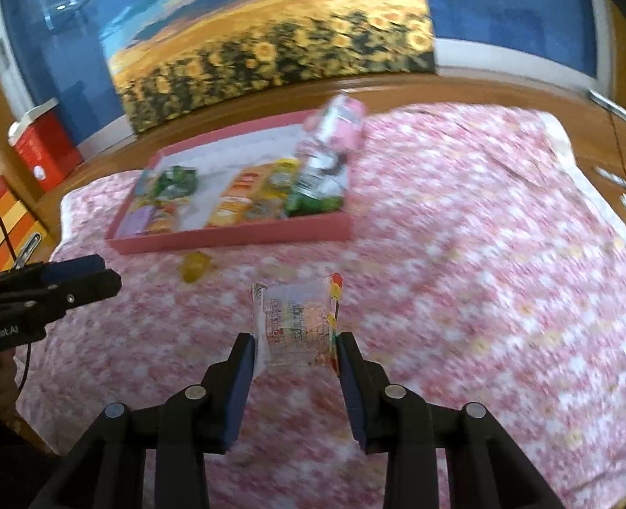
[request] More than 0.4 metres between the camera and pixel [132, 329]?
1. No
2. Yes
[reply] 1
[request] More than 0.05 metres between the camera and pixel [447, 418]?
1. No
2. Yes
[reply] 2
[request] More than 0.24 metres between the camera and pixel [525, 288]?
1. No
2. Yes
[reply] 1
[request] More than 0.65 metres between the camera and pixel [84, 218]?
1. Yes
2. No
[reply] 2
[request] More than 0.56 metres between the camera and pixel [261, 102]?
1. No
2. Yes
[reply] 1
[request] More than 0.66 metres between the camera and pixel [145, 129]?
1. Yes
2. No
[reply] 2
